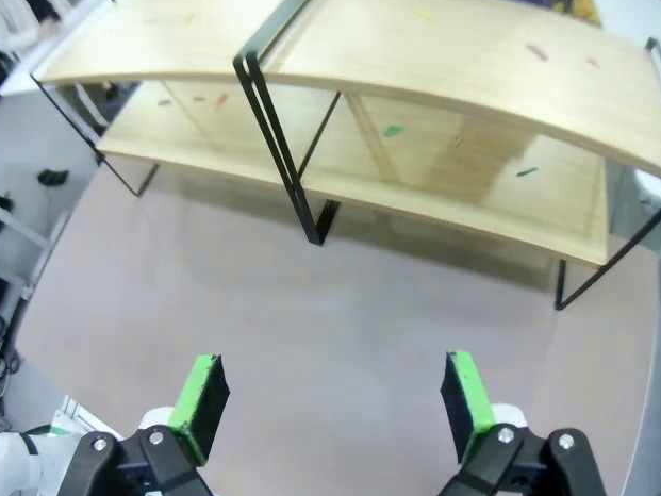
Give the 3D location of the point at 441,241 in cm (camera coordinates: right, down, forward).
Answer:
(17.5, -1.1, 59.3)

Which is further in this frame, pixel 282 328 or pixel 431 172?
pixel 282 328

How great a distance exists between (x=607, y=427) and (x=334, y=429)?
41.5 cm

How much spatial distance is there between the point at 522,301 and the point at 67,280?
0.857 meters

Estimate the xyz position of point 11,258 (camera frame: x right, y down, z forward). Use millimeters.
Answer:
(-2133, 53, 1947)

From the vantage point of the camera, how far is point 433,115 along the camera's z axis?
49.7 centimetres

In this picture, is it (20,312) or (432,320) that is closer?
(432,320)

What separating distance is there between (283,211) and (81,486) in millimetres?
607

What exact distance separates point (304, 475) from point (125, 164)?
0.740m

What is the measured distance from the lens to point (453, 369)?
117 mm

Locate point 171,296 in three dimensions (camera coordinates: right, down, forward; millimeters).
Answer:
(-275, 83, 625)

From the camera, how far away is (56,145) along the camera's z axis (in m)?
2.298

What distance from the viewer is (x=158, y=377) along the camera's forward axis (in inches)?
22.32

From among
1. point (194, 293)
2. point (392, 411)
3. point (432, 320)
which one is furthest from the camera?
point (194, 293)

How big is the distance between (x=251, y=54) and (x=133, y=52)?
0.672 ft

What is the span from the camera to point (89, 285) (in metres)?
0.663

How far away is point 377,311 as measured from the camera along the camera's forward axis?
0.562 metres

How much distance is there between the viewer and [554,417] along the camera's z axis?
45.1 cm

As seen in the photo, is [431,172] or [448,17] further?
[431,172]

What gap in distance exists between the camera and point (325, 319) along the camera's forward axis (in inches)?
22.41

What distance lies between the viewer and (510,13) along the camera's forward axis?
313mm

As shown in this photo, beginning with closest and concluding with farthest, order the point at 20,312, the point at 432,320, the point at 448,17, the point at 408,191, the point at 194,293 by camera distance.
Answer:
the point at 448,17 < the point at 408,191 < the point at 432,320 < the point at 194,293 < the point at 20,312

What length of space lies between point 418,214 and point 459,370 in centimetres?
34.0
